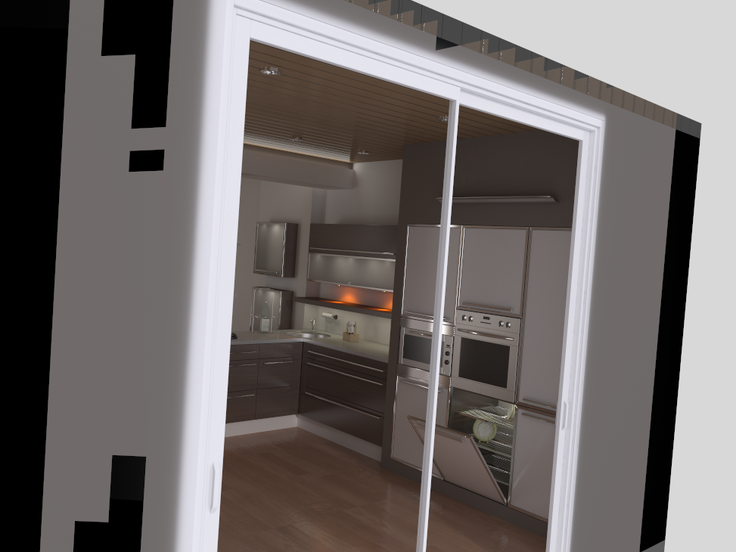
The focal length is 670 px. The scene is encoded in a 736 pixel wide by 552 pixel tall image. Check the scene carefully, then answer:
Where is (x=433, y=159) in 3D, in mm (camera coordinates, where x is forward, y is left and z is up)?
(5279, -513, 921)

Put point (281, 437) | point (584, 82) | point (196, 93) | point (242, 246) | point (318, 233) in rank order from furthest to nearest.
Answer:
point (242, 246) > point (318, 233) > point (281, 437) > point (584, 82) > point (196, 93)

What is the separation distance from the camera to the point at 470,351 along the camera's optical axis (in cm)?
494

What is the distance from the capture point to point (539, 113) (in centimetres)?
329

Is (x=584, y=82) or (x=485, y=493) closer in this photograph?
(x=584, y=82)

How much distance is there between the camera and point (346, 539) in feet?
13.7

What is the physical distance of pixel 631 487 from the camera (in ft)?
13.6

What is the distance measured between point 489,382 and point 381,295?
2.01 metres

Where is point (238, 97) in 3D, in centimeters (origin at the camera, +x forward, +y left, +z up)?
(220, 42, 58)

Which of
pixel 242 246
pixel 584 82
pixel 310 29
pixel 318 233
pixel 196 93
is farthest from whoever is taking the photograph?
pixel 242 246

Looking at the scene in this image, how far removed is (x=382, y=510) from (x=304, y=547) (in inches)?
32.2

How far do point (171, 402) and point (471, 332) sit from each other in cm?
310

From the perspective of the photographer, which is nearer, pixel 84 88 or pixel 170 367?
pixel 84 88

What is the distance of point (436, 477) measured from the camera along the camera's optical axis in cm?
516

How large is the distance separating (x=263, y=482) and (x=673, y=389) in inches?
118

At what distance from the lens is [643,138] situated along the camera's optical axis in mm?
3916

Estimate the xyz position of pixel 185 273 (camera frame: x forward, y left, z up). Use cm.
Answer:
(210, 57, 1)

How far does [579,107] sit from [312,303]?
4.01 meters

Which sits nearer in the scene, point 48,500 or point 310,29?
point 48,500

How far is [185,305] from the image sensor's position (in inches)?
82.9

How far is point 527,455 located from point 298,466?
1938 mm

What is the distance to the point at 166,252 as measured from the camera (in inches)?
80.8

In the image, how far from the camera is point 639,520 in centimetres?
425
